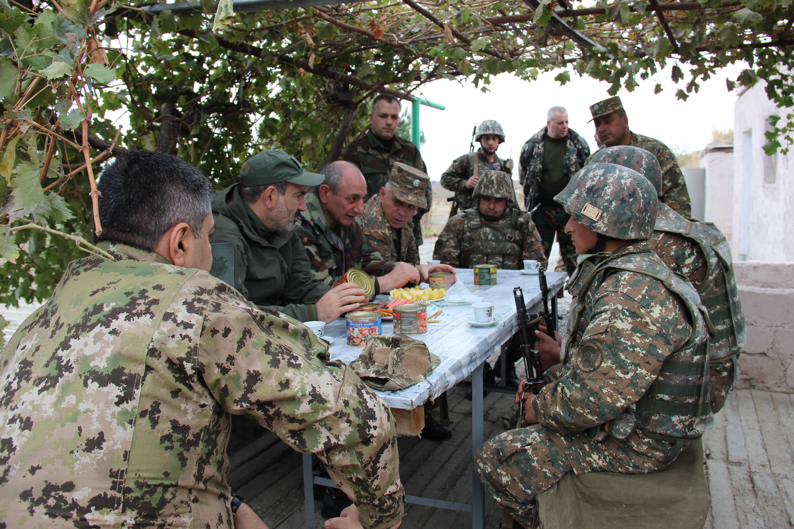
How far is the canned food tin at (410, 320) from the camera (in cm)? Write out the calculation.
Opposite edges: (417, 300), (417, 334)
True span ≈ 15.7 cm
Span in pixels = 334 − 300 = 34 px
Focal length ≈ 520 px
Distance = focal length × true span / span in pixels = 520 × 15.7 / 34 = 240.1 cm
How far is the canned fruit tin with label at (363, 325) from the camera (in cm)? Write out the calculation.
Opposite edges: (358, 308), (358, 346)
True span ≈ 16.4 cm
Span in pixels = 346 − 308 = 38 px
Distance = focal length × true span / span in pixels = 520 × 16.4 / 38 = 224.4 cm
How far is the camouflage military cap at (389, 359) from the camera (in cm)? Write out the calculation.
Opposite edges: (349, 363), (439, 363)
True span ≈ 33.2 cm
Span in pixels = 439 − 349 = 90 px
Distance = focal length × true span / span in pixels = 520 × 33.2 / 90 = 191.8 cm
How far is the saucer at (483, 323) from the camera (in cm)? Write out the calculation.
Opposite edges: (465, 321), (497, 322)
True span ≈ 15.9 cm
Span in pixels = √((497 − 465)² + (322 − 321)²) = 32 px
Distance = focal length × true span / span in pixels = 520 × 15.9 / 32 = 258.4 cm
